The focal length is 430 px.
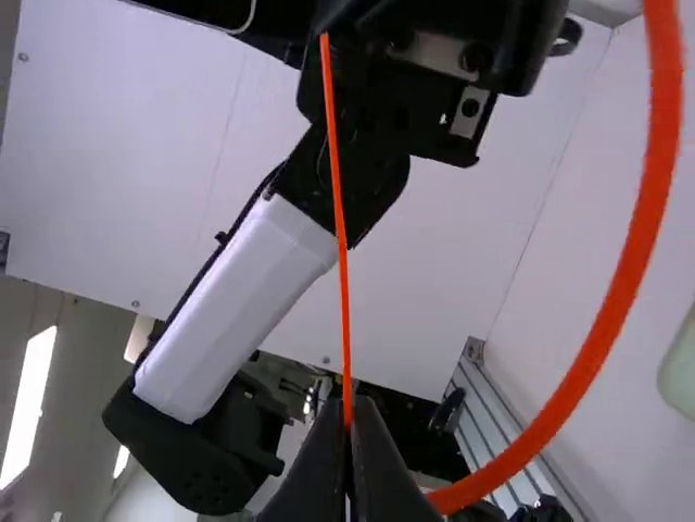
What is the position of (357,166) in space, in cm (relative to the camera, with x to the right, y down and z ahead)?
(0.4, -4.8, 20.9)

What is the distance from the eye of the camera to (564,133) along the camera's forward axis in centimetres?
77.7

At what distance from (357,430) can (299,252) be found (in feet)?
0.56

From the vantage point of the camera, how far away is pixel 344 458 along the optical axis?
7.2cm

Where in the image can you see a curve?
(641,250)

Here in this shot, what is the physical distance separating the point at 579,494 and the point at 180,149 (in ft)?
2.60

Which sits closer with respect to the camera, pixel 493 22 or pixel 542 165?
pixel 493 22

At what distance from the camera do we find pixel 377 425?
77 mm

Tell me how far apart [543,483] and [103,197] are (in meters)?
0.83

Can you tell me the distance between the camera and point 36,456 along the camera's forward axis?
2672 millimetres

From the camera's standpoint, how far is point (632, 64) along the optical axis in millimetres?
660

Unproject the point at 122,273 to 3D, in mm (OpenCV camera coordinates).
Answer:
(-430, 14, 803)

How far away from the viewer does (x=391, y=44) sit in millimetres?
117

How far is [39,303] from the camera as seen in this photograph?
239.6 centimetres

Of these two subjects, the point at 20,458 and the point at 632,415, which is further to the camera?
the point at 20,458

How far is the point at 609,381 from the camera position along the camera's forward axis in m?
0.51

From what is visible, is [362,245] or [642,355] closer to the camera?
[642,355]

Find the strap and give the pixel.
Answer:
[338, 218]

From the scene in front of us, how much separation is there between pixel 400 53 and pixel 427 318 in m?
0.76
